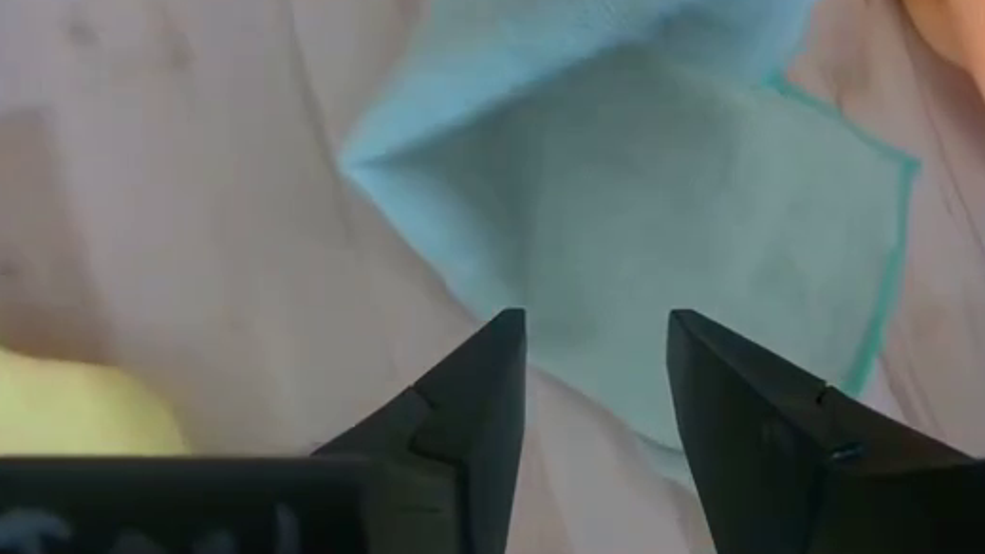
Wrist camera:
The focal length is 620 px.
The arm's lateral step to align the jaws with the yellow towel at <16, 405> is 17.3cm left.
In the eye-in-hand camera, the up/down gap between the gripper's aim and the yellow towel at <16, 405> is 6.3cm down.
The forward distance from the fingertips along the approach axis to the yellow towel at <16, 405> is 6.2cm.
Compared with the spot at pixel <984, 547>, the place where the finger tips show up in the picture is higher.
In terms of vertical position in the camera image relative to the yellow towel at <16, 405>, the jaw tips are further up.
